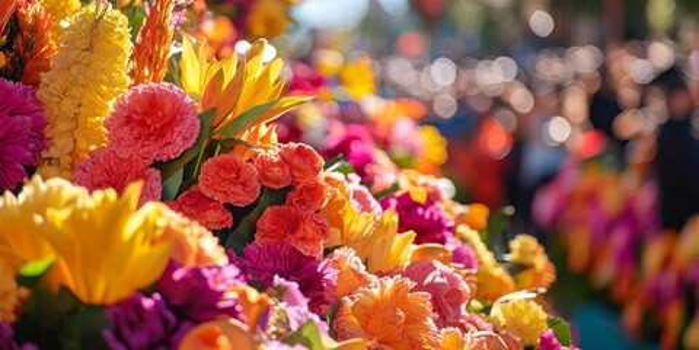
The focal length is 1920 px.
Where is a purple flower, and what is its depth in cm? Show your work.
Location: (291, 271)
Endpoints: (232, 257), (337, 296)
Size in pixels = √((337 - 232)² + (296 - 257)²) = 112 px
Physical size ≈ 7.9 cm
Depth = focal length × physical size / size in pixels = 1920 × 7.9 / 112 = 135.4 cm
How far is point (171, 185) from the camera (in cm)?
141.3
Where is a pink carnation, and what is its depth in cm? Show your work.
Location: (153, 123)
Endpoints: (107, 130), (197, 115)
Size in pixels = √((197 - 107)² + (130 - 115)²) = 91 px
Physical size ≈ 6.5 cm
Depth = focal length × physical size / size in pixels = 1920 × 6.5 / 91 = 137.1 cm
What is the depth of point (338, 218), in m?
1.47
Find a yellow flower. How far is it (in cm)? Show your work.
Location: (236, 91)
Endpoints: (182, 51), (275, 117)
Size in pixels = √((275 - 182)² + (117 - 51)²) = 114 px
Physical size ≈ 8.6 cm
Depth = focal length × physical size / size in pixels = 1920 × 8.6 / 114 = 144.8 cm
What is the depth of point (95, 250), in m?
1.12
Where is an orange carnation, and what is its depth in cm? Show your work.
Location: (293, 229)
Endpoints: (258, 222), (326, 236)
Size in pixels = √((326 - 258)² + (236 - 222)²) = 69 px
Physical size ≈ 5.1 cm
Depth = focal length × physical size / size in pixels = 1920 × 5.1 / 69 = 141.9 cm
